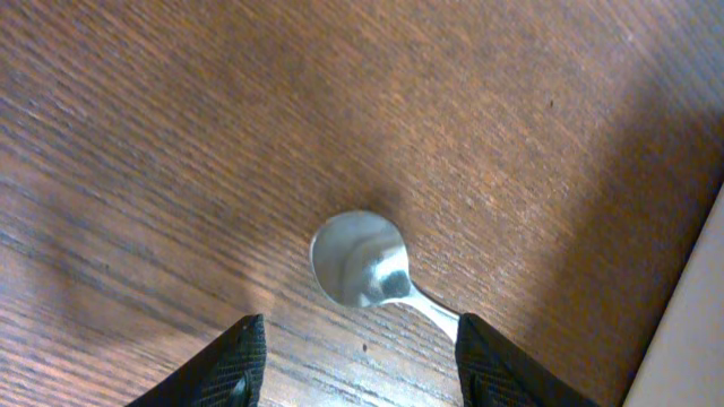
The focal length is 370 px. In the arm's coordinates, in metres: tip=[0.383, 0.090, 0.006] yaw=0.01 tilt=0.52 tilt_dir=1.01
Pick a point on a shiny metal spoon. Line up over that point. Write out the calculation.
Shiny metal spoon: at (358, 252)
Going straight down, the gripper lands at: (342, 312)
Error right in the image ≈ 0.004 m
Error up in the image ≈ 0.019 m
Image right, in the arm's axes = (cos(yaw), sin(yaw)) = (cos(0.01), sin(0.01)) = (1.000, 0.010)
Image up, in the arm's axes = (-sin(yaw), cos(yaw)) = (-0.010, 1.000)
Move = error right × image right + error up × image up = 0.004 × (1.000, 0.010) + 0.019 × (-0.010, 1.000) = (0.004, 0.019) m
New position = tip + move = (0.383, 0.090) + (0.004, 0.019) = (0.387, 0.109) m
Length of the move = √(0.004² + 0.019²) = 0.019 m
Lined up before the move (within 0.02 m)? 0.019 < 0.02, so yes
